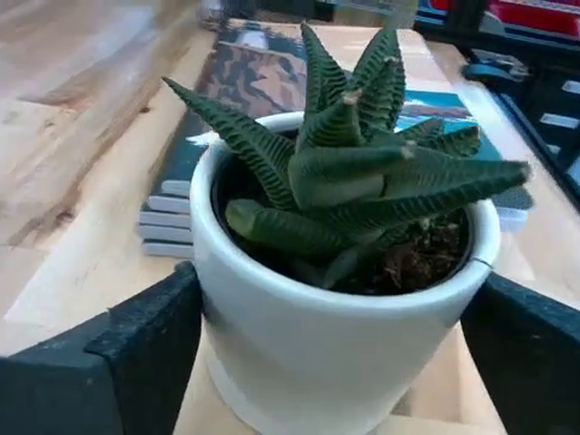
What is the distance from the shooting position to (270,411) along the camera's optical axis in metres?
0.11

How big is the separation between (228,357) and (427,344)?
4.9cm

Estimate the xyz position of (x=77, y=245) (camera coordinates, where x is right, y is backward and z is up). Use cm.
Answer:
(-9.0, -16.4, -1.2)

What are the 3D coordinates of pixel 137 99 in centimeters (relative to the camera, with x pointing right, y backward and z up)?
(-10.4, -26.6, 8.0)

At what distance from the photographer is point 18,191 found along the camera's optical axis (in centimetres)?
18.3

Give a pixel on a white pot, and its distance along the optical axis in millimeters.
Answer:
[322, 326], 72 millimeters

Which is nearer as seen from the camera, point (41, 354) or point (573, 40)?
point (41, 354)

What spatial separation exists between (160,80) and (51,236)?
0.17 metres

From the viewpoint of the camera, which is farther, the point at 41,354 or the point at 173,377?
the point at 173,377

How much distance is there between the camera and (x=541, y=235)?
0.707 ft

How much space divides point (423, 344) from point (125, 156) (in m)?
0.19

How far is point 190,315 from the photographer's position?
9.6 cm

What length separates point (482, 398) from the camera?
13.8 centimetres

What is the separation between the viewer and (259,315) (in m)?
0.08

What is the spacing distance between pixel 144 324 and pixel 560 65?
58.4 centimetres

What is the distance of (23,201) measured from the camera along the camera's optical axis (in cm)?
17.9

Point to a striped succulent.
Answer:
(353, 169)

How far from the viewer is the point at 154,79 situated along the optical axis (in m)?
0.29

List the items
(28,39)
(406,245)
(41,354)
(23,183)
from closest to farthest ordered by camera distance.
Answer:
(41,354), (406,245), (23,183), (28,39)
